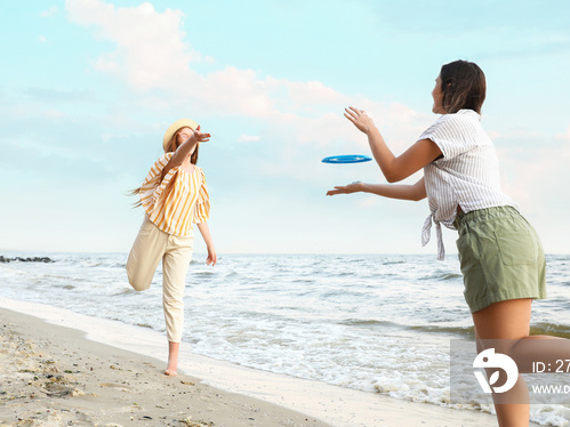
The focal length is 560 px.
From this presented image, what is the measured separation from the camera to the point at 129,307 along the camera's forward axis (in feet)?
35.3

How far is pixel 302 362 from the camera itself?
604 centimetres

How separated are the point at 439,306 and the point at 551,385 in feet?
19.7

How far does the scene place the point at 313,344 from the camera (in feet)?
22.9

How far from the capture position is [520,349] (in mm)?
2282

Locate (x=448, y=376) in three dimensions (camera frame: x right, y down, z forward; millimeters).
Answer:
(1543, 1540, 5406)

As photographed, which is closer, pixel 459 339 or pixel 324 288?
pixel 459 339

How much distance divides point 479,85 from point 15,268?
3051cm

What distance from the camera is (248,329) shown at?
321 inches

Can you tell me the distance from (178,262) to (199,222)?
420 millimetres

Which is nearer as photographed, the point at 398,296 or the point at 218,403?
the point at 218,403

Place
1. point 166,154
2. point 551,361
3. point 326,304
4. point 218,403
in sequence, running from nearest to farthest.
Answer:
point 551,361
point 218,403
point 166,154
point 326,304

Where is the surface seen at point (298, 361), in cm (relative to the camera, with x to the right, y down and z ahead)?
(14, 159, 609)

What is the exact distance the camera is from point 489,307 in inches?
89.8

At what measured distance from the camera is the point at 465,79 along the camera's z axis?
249 cm

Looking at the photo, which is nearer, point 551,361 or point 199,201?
point 551,361

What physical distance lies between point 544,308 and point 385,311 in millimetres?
2990

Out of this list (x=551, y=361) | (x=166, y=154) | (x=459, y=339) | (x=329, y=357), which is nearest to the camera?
(x=551, y=361)

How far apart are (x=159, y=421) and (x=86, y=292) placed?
1174cm

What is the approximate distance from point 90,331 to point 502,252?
657 cm

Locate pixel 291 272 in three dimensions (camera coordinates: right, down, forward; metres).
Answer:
(0.27, 2.35, 22.59)

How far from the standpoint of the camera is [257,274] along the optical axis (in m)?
21.6

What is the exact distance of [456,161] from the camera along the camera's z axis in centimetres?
239
